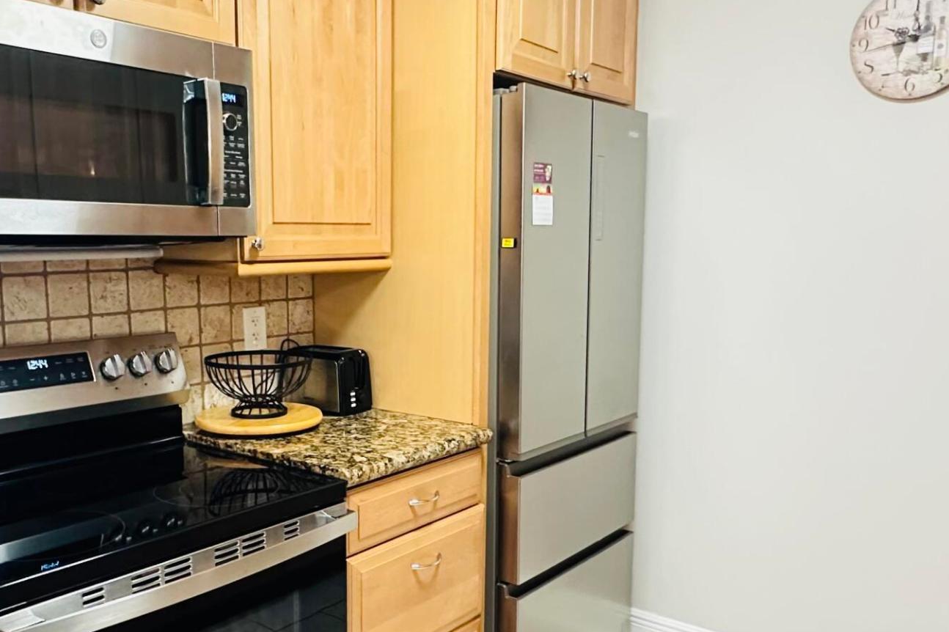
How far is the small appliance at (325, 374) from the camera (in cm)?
251.0
